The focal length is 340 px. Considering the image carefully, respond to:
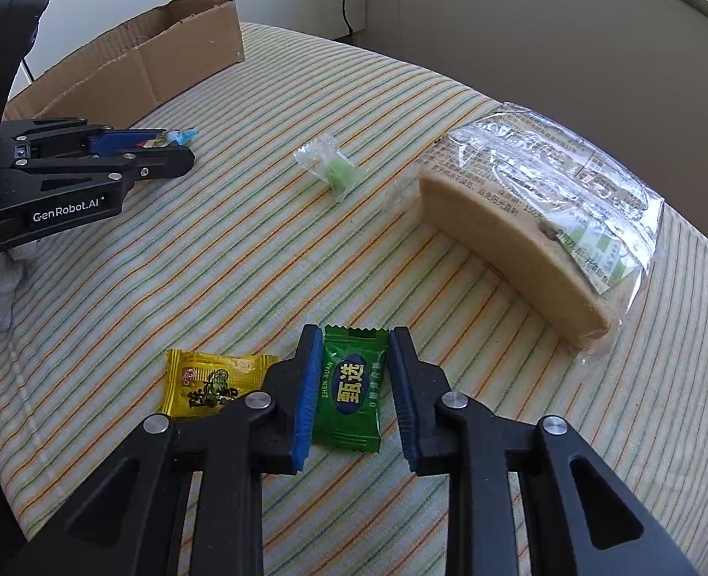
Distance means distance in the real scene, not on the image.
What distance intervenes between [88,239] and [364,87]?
0.214m

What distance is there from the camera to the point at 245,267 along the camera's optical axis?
146 millimetres

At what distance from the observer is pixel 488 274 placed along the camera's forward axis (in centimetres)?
14.1

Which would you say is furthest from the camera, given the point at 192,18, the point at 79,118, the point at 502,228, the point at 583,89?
the point at 583,89

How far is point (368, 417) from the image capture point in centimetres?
10.8

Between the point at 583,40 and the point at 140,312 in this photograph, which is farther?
the point at 583,40

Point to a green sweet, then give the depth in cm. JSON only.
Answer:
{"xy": [336, 172], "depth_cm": 15.6}

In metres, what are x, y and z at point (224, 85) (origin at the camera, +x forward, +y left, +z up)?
(0.226, 0.108, 0.164)

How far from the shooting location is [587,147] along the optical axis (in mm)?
122

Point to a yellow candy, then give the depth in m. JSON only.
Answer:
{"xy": [213, 382], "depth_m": 0.112}

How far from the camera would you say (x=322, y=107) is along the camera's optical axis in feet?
0.661

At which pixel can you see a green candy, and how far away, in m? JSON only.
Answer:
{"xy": [349, 387], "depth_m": 0.112}

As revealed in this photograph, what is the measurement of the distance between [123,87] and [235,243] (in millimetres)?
174

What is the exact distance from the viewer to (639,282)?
0.312ft

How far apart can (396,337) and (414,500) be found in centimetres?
6.0

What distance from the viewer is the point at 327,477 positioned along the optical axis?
0.344 ft

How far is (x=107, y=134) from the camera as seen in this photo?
0.147 metres

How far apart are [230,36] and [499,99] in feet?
1.481

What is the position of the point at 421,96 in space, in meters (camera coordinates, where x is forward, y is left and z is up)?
(0.206, -0.048, 0.133)

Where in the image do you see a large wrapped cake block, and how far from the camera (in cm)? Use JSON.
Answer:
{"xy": [529, 213], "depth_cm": 11.3}

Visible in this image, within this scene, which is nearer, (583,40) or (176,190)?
(176,190)
